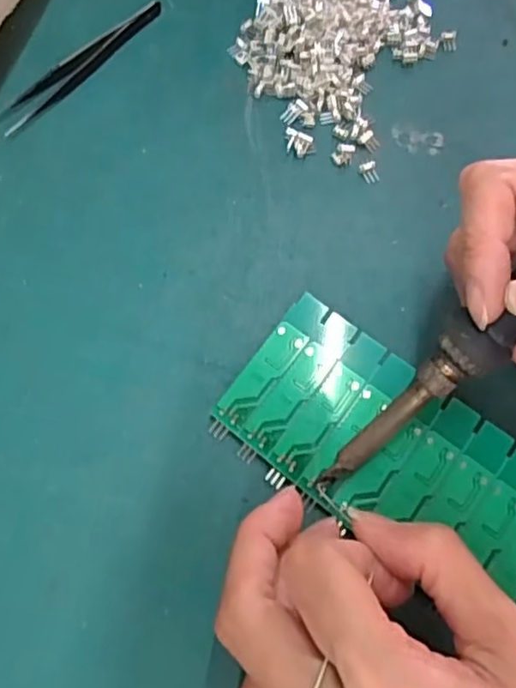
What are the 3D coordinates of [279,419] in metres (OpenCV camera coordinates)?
(0.008, 0.026, 0.256)

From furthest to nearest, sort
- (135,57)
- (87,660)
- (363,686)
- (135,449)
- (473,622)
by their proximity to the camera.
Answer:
(135,57), (135,449), (87,660), (473,622), (363,686)

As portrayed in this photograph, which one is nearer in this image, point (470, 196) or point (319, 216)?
point (470, 196)

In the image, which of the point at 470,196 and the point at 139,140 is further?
the point at 139,140

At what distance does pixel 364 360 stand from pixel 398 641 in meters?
0.104

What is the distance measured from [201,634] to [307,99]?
24.0 cm

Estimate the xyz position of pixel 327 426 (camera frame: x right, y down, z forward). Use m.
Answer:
(0.027, 0.029, 0.255)

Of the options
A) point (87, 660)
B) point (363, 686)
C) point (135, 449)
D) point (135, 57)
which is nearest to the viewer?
point (363, 686)

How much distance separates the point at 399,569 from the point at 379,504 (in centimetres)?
3.8

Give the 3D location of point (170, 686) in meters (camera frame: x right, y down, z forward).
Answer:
(-0.030, 0.109, 0.231)

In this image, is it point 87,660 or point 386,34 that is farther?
point 386,34

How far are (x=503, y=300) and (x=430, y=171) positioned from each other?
0.423 ft

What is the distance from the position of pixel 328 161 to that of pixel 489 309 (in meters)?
0.135

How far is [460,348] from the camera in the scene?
0.214 m

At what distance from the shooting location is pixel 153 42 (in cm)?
32.1

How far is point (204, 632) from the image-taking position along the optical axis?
0.781 feet

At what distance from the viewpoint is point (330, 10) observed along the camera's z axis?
1.055 feet

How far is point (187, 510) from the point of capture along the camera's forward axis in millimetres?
252

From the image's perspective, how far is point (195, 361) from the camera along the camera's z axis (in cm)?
26.7

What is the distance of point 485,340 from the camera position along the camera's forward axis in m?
0.211

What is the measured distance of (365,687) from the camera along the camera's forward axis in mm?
176

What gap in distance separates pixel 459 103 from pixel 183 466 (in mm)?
234

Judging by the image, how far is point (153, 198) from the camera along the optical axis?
292 mm
